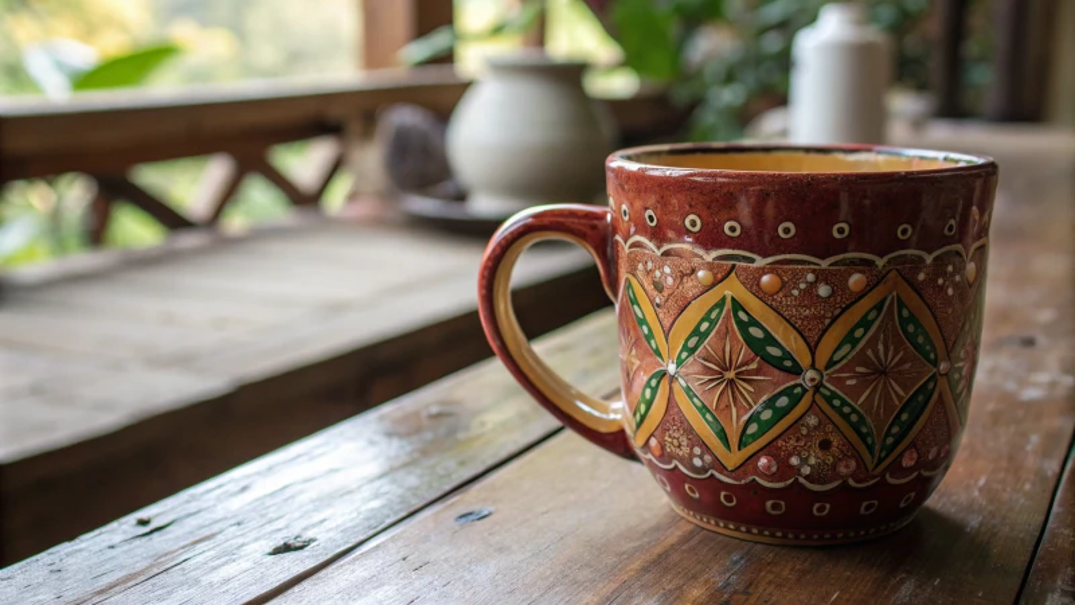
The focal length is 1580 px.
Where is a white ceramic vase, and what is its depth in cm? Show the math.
Pixel: (528, 137)
Edge pixels: (460, 182), (590, 98)
Span in the image = sqrt((590 - 460)**2 + (182 - 98)**2) = 155 px
Physical span ~ 12.1 cm
Distance from the camera = focal length * physical span / span in the image = 1580 * 12.1 / 155 = 123.3 cm
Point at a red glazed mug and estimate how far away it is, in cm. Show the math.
Pixel: (777, 327)
Edge pixels: (483, 299), (974, 347)
Span in the image = sqrt((974 - 483)**2 + (347 - 299)**2) = 493 px
Physical span ~ 11.9 cm
Distance from the camera = focal length * physical span / span in the image = 1580 * 11.9 / 493 = 38.1 cm
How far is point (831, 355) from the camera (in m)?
0.372
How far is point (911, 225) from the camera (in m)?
0.371
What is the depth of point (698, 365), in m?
0.382
